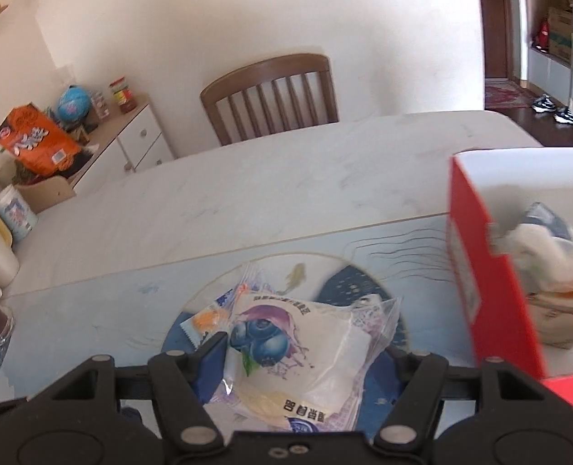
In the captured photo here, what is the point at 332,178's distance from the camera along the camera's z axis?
47.6 cm

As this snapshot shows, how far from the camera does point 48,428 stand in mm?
45

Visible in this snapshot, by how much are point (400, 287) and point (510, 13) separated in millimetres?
3160

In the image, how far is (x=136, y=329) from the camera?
359 millimetres

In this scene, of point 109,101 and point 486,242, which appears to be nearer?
point 486,242

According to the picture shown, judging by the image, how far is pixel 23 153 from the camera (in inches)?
26.92

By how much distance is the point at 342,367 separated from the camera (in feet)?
0.365

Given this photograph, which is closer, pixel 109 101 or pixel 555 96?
pixel 109 101

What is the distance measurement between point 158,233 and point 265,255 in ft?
0.655

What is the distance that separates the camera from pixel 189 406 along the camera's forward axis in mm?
64

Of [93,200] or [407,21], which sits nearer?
[93,200]

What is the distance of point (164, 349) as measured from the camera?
0.328 m

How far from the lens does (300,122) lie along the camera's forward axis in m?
1.219

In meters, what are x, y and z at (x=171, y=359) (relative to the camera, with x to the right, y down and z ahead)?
(-0.034, 0.036, 0.090)

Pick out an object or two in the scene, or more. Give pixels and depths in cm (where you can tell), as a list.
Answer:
- round blue mat (353, 285): 32.9 cm
- clear blueberry snack packet (303, 358)
- plain cream wall (239, 8): 97.3 cm
- pale marble-patterned table (289, 167): 52.7 cm
- low white drawer cabinet (135, 140): 107.2 cm
- red box (489, 303): 20.4 cm

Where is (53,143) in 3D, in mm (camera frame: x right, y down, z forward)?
(-602, -242, 701)

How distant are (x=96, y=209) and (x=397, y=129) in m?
0.612

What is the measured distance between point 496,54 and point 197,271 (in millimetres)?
3233
